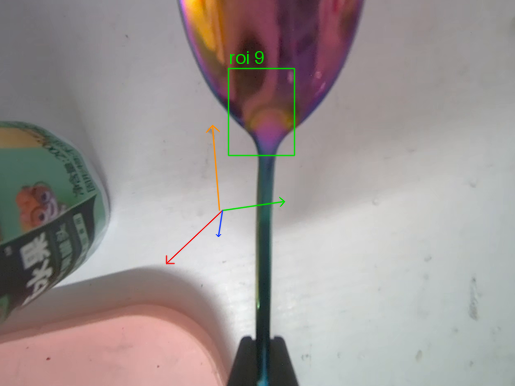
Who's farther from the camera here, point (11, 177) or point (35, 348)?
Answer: Point (35, 348)
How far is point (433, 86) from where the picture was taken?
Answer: 106 mm
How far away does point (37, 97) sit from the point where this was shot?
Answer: 113 mm
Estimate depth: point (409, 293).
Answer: 128 mm
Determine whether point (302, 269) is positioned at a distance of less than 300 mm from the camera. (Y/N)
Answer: Y
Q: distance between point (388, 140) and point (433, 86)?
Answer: 24 mm
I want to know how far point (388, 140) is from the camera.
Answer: 111 mm
